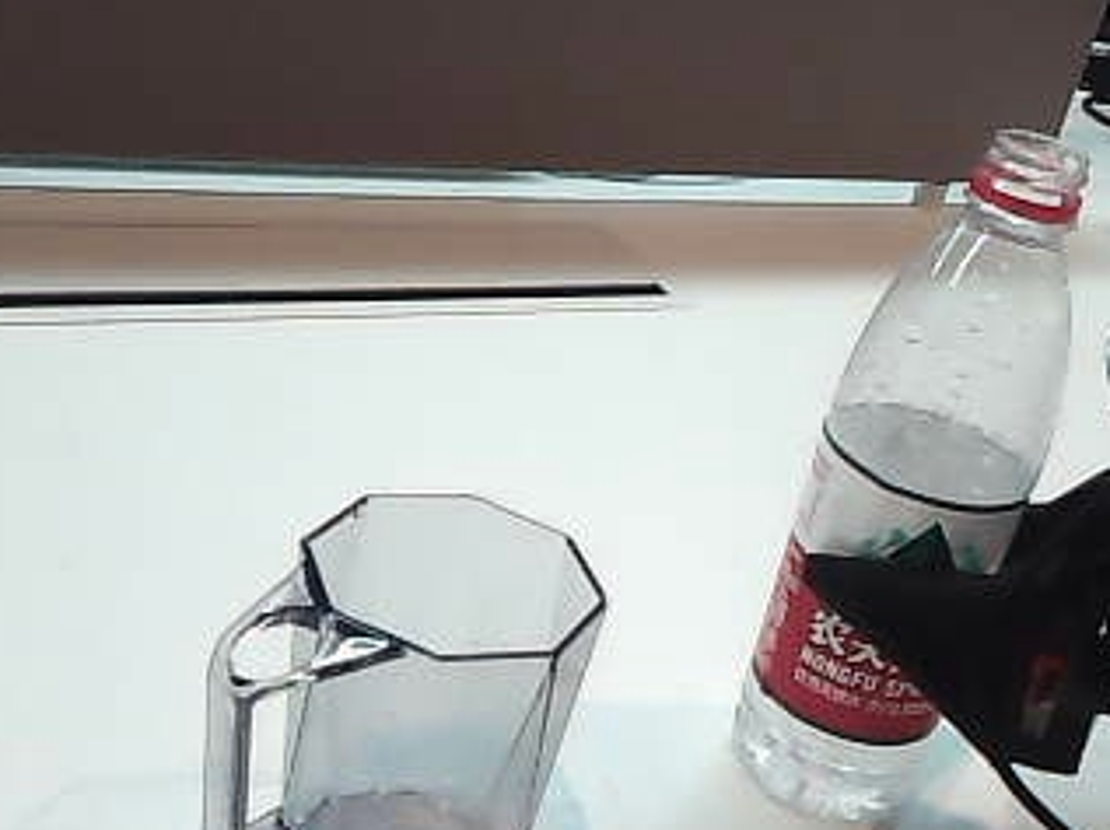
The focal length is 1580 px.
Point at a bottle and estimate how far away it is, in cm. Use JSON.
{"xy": [950, 390], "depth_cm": 46.6}
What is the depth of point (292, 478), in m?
0.657
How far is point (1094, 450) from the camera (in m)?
0.867
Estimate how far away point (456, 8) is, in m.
0.910
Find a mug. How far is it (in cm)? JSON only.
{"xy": [446, 618], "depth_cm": 46.1}
